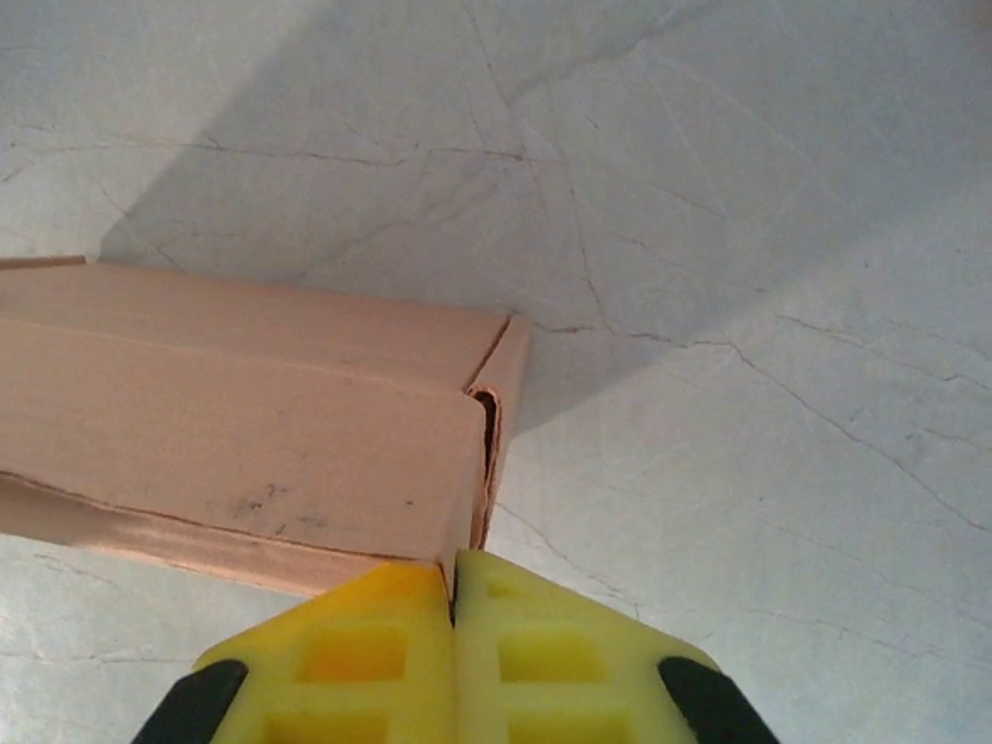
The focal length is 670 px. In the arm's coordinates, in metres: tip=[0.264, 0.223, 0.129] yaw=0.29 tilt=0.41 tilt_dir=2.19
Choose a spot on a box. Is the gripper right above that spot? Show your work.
Box: at (287, 439)
Spot straight below the gripper: (502, 423)
Error right in the image ≈ -0.026 m
Error up in the image ≈ 0.019 m (as if seen from straight overhead; perspective puts the point's pixel below the landing spot)
Image right, in the arm's axes = (cos(yaw), sin(yaw)) = (cos(0.29), sin(0.29)) = (0.958, 0.286)
Image up, in the arm's axes = (-sin(yaw), cos(yaw)) = (-0.286, 0.958)
Move = error right × image right + error up × image up = -0.026 × (0.958, 0.286) + 0.019 × (-0.286, 0.958) = (-0.030, 0.011) m
Goal = tip + move = (0.264, 0.223) + (-0.030, 0.011) = (0.234, 0.234) m
Distance to move = √((-0.030)² + 0.011²) = 0.032 m
Lined up (within 0.02 m)? 0.032 ≥ 0.02, so no
